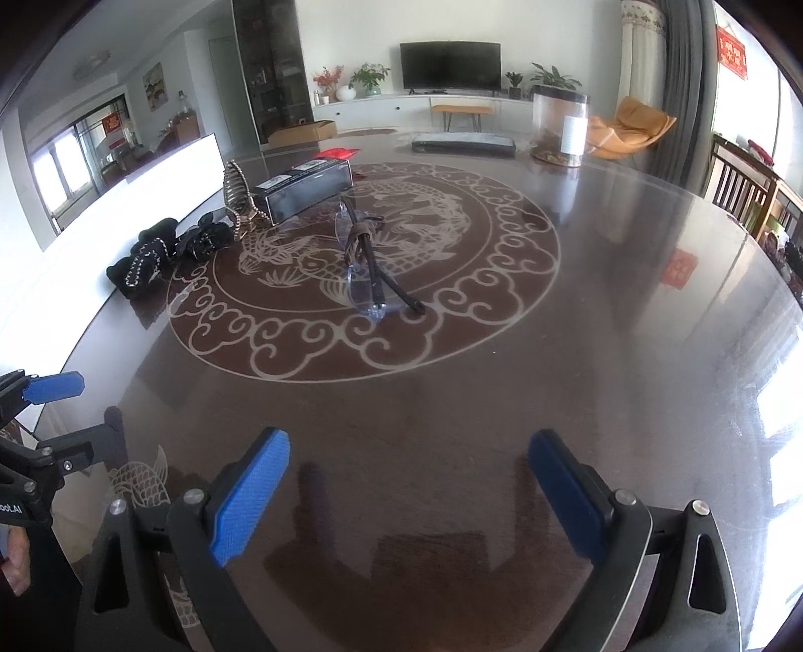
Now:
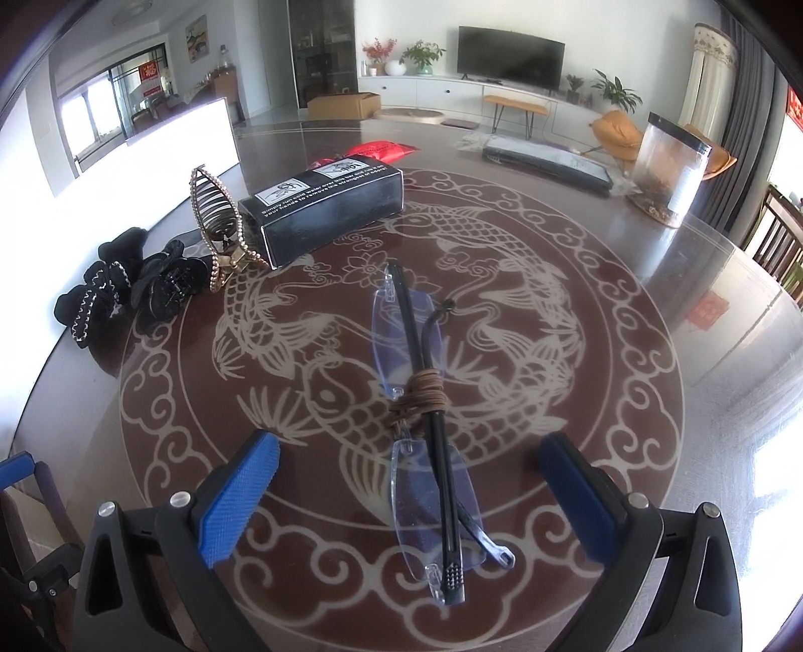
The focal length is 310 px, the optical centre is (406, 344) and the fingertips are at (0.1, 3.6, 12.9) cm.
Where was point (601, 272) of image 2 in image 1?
[490, 193]
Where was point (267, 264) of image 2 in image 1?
[270, 221]
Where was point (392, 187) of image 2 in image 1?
[344, 171]
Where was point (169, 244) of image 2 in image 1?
[202, 218]
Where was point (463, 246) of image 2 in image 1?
[391, 195]
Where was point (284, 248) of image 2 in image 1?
[280, 209]
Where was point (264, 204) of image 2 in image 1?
[264, 188]
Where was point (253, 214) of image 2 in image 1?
[258, 194]
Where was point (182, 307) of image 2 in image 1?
[212, 256]
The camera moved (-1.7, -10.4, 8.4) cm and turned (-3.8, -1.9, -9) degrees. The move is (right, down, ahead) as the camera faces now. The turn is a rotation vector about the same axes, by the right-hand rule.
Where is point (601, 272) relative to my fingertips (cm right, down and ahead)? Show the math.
Same point in image 1: (490, 193)
Lens distortion: too large to triangulate
Depth by eye ≈ 17.7 cm
Right of the camera ≈ 13.3 cm
Down from the camera ≈ -4.9 cm
Offset = (right, down, depth) - fingertips = (13.3, -4.9, 17.7) - (0.1, 3.6, 12.9) = (13.2, -8.5, 4.8) cm
Between the fingers? no
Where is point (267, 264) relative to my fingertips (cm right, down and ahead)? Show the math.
Same point in image 1: (270, 221)
Lens distortion: too large to triangulate
Depth by eye ≈ 16.5 cm
Right of the camera ≈ -8.2 cm
Down from the camera ≈ -4.7 cm
Offset = (right, down, depth) - fingertips = (-8.2, -4.7, 16.5) - (0.1, 3.6, 12.9) = (-8.3, -8.3, 3.6) cm
Between the fingers? no
